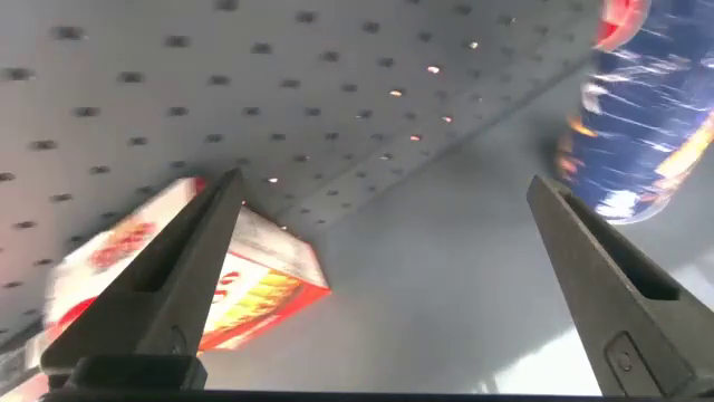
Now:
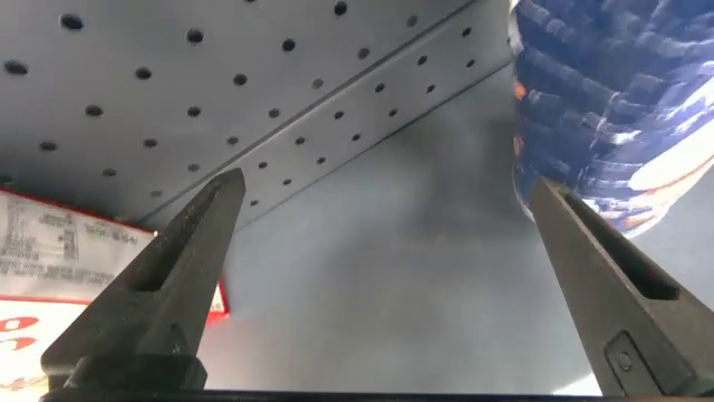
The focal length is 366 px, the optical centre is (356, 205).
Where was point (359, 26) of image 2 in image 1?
[445, 78]
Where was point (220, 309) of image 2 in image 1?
[324, 287]
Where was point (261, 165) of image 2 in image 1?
[361, 175]
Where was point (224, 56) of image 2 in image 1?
[366, 100]
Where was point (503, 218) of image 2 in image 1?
hidden
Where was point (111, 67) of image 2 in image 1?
[305, 110]
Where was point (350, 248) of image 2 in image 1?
[429, 233]
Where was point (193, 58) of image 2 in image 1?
[349, 102]
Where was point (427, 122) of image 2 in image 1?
[477, 141]
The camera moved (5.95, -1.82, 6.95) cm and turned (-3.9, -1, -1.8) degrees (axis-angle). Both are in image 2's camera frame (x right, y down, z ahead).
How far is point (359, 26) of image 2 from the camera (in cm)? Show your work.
Match in image 1: (445, 78)
Lens distortion: small
Without the rotation = (445, 78) rotated by (3.9, 1, 1.8) degrees = (459, 52)
Parallax in x = 459 − 359 = 100 px
Pixels from centre = 459 − 356 = 103 px
Depth = (focal length × move right − pixels from centre × move ahead) ÷ parallax = (366 × 5.95 − 103 × 6.95) ÷ 100 = (2177.7 − 715.85) ÷ 100 = 1461.85 ÷ 100 = 14.6 cm
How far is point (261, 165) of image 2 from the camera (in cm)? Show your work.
Match in image 1: (361, 175)
Lens distortion: small
Without the rotation = (361, 175) rotated by (3.9, 1, 1.8) degrees = (369, 150)
Parallax in x = 369 − 261 = 108 px
Pixels from centre = 369 − 356 = 13 px
Depth = (focal length × move right − pixels from centre × move ahead) ÷ parallax = (366 × 5.95 − 13 × 6.95) ÷ 108 = (2177.7 − 90.35) ÷ 108 = 2087.35 ÷ 108 = 19.3 cm
